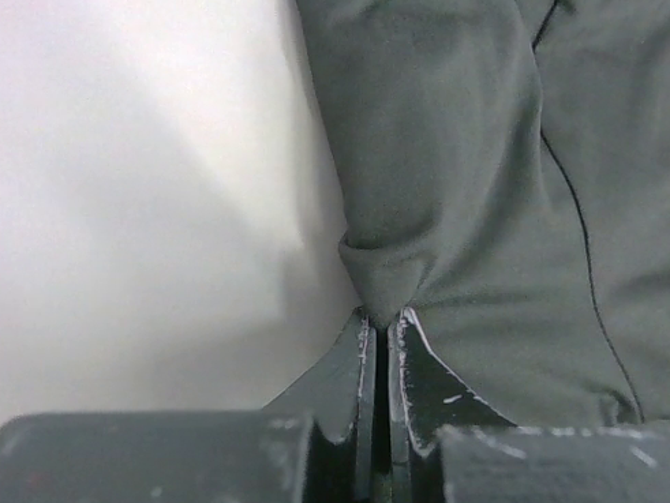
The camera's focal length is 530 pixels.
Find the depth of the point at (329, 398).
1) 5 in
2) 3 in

2) 3 in

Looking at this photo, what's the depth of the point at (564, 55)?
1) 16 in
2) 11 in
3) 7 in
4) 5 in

3) 7 in

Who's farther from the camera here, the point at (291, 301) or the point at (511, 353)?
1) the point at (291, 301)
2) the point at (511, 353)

2) the point at (511, 353)

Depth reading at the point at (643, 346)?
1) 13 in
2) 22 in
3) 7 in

3) 7 in

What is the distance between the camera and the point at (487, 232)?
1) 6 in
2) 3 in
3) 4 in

1) 6 in

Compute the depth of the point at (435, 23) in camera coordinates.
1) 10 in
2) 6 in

2) 6 in

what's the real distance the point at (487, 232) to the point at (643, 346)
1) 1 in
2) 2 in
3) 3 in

3) 3 in

